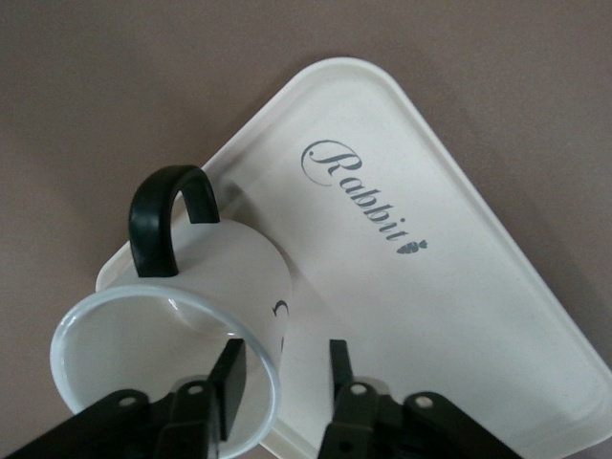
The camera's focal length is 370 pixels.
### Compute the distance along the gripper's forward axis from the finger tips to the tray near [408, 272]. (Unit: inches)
2.2 inches.

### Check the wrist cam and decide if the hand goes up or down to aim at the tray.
Up.

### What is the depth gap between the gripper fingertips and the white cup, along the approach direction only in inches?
1.6 inches.

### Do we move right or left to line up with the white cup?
Left.

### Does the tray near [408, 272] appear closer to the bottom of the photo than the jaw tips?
No.

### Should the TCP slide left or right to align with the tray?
Right.

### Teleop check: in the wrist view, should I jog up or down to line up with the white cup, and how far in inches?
Up 0.2 inches.

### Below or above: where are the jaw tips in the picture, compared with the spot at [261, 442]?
Above.

